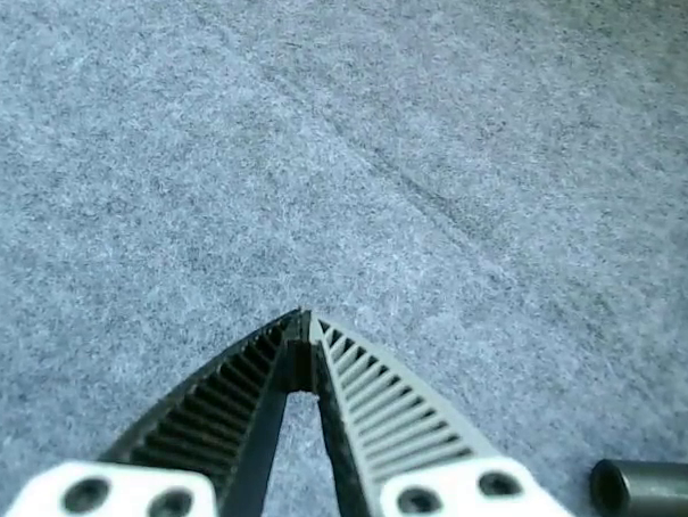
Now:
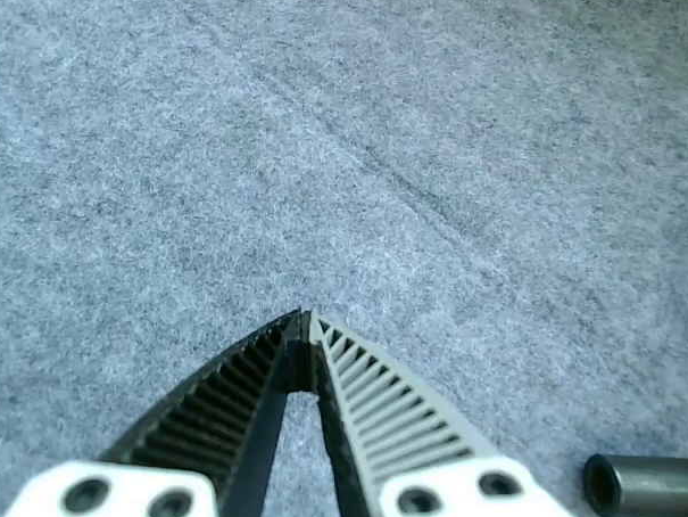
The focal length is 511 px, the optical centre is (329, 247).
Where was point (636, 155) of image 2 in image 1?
[645, 160]
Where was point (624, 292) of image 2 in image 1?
[633, 297]
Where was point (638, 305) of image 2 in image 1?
[646, 310]
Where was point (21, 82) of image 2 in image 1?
[32, 81]
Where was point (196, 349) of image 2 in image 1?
[204, 348]
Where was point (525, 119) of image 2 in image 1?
[535, 122]
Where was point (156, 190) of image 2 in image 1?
[166, 190]
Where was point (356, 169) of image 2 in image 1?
[365, 171]
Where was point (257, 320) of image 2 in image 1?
[265, 320]
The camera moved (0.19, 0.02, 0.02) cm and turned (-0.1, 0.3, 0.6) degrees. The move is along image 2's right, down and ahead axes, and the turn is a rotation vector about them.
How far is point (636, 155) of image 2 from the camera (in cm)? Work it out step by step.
In image 1: (645, 160)
Lens distortion: small
Without the rotation = (645, 160) rotated by (0.1, -0.3, -0.6) degrees = (640, 156)
Disparity in x = 640 - 636 = 4 px, too small to triangulate
Depth: about 21.0 cm
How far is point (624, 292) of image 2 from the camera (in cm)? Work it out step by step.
In image 1: (633, 297)
Lens distortion: small
Without the rotation = (633, 297) rotated by (0.1, -0.3, -0.6) degrees = (630, 293)
Disparity in x = 630 - 624 = 6 px, too small to triangulate
Depth: about 18.3 cm
